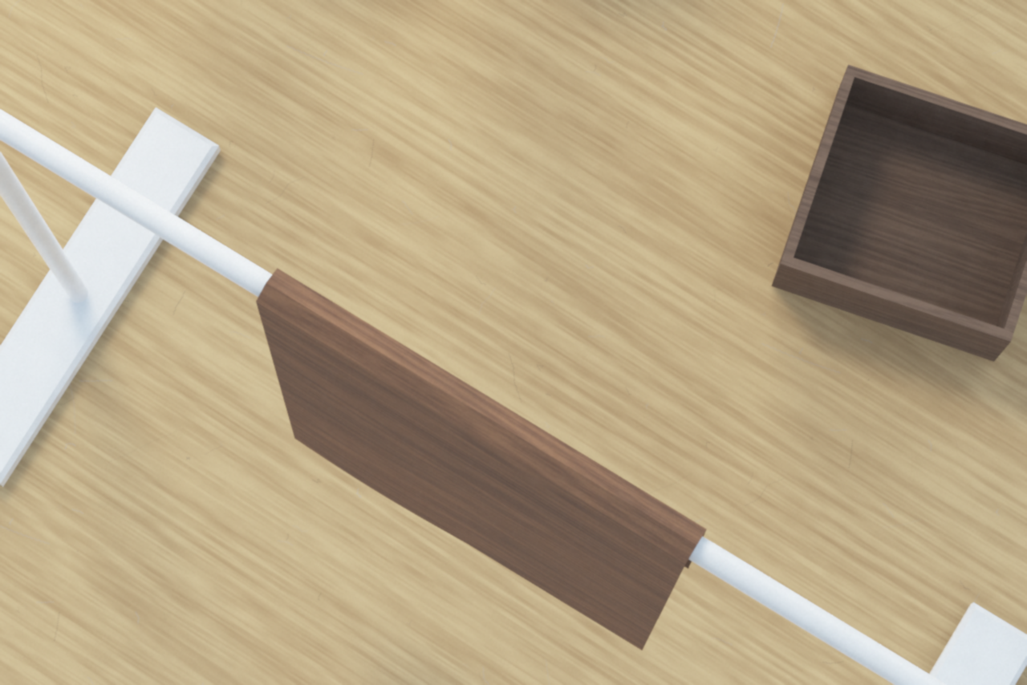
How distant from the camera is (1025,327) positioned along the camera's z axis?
1.36 metres

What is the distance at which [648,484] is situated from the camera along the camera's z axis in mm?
1351

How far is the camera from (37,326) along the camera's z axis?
134.9 centimetres

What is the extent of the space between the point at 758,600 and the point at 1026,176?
414mm

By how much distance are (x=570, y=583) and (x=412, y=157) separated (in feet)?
0.82

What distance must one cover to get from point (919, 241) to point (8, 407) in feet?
1.21

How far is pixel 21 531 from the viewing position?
1.35 m

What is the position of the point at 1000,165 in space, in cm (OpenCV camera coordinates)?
(19.5, -7.1, 137.1)

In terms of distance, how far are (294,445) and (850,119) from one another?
25.9 centimetres

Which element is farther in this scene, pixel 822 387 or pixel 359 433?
pixel 822 387

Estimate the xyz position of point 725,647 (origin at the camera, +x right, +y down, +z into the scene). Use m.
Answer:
(0.083, 0.120, 1.340)

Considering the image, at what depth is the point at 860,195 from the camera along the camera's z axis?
4.490ft

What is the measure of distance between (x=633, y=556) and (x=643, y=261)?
332 millimetres

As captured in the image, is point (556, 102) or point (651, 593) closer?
point (651, 593)

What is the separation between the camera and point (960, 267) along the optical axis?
4.474 feet

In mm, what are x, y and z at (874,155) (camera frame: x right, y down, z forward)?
(145, -75, 1371)

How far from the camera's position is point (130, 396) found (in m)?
1.36

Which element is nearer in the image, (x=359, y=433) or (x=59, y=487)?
(x=359, y=433)

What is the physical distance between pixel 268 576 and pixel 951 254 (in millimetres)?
301

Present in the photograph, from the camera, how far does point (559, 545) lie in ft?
3.67

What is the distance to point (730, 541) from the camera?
1.35m
